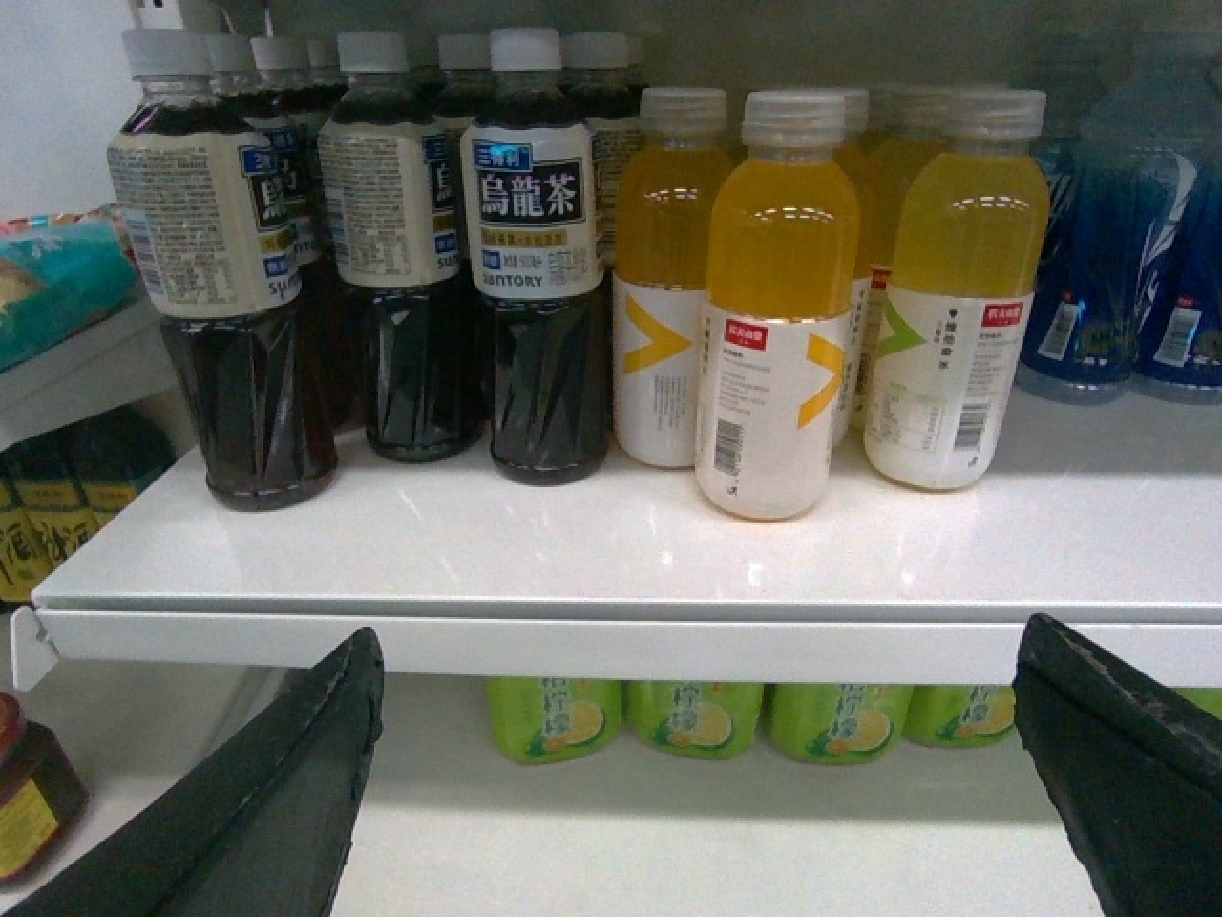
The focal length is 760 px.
I need the length of the yellow bottle at <787, 220>. Report lengths in mm. Format: JSON
Answer:
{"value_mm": 186}
Measured side to side, is the yellow bottle at <787, 220> larger than 27 mm? Format: JSON
Answer:
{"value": true}
The yellow bottle at <787, 220> is how far from the camera, in mm? Format: JSON
Answer:
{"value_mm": 310}
Can you estimate how far the yellow bottle at <787, 220> is from the teal noodle bag at <65, 276>, in mm? Format: JSON
Answer:
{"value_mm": 413}
